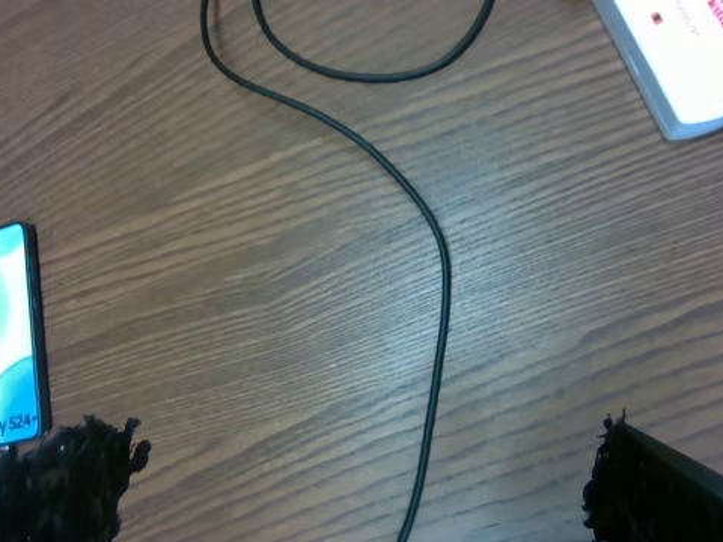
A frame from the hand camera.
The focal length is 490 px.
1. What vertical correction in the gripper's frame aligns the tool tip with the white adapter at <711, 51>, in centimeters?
up 6.9 centimeters
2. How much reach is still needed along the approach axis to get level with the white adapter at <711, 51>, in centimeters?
18.6 centimeters
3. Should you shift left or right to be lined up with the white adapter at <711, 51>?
right
